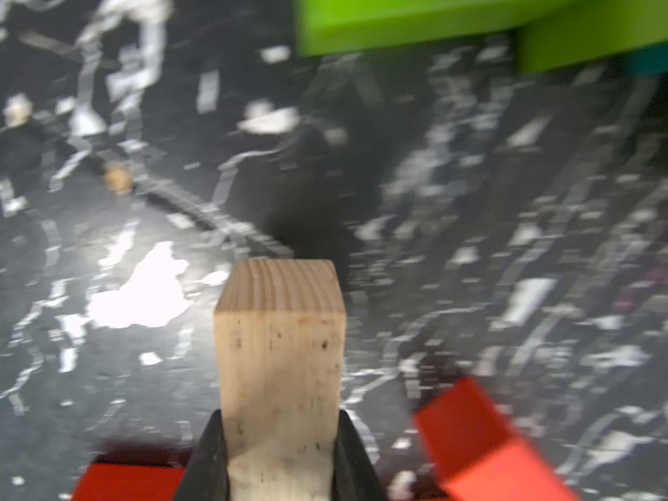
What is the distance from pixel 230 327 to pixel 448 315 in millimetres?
93

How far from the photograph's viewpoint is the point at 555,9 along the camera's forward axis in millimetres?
87

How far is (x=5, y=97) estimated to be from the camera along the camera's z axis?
3.19 inches

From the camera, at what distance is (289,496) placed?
82 mm

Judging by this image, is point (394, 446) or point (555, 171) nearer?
point (555, 171)

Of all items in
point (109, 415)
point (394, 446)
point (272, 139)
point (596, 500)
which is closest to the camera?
point (272, 139)

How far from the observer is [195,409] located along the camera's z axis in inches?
4.95

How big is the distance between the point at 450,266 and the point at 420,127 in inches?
1.92

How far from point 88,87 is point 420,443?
183mm

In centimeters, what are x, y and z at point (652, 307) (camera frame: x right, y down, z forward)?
(12.3, 2.1, 14.3)

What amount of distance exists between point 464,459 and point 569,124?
11.2 cm

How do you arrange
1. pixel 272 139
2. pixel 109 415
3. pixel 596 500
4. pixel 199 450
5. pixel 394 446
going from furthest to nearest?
pixel 596 500 > pixel 394 446 > pixel 109 415 > pixel 272 139 > pixel 199 450

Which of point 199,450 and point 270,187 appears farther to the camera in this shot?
point 270,187

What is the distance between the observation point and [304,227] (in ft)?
0.360

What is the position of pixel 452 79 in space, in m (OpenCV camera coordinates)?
(0.036, -0.050, 0.103)

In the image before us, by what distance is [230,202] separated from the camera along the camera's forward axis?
0.336 feet

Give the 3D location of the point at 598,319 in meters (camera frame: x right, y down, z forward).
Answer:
(0.103, 0.025, 0.142)

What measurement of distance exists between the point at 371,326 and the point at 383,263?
2.5 centimetres

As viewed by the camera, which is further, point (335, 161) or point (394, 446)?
point (394, 446)

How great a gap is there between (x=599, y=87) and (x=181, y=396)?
0.180 m

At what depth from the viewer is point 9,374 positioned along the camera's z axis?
4.21 inches

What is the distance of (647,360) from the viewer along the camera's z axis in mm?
152

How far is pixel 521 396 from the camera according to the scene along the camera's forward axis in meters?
0.149
